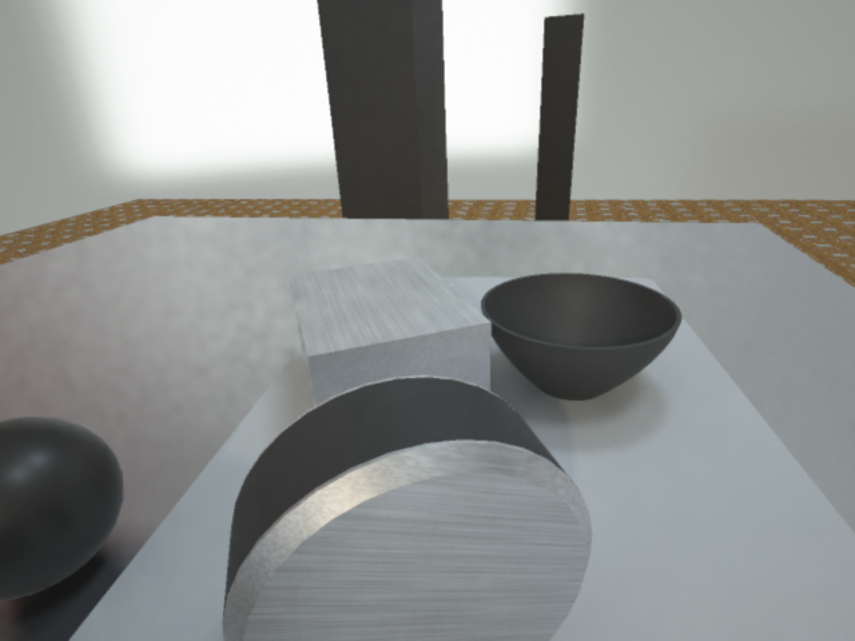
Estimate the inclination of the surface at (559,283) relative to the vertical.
Around 17°
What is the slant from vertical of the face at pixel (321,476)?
Around 68°
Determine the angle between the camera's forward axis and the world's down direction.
Around 65°
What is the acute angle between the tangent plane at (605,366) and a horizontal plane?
Around 66°
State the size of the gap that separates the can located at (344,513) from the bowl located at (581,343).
Around 8 cm
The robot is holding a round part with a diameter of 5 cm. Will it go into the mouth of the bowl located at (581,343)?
Yes
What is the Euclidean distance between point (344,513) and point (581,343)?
Around 22 cm
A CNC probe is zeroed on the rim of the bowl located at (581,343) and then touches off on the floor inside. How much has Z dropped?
Around 4 cm
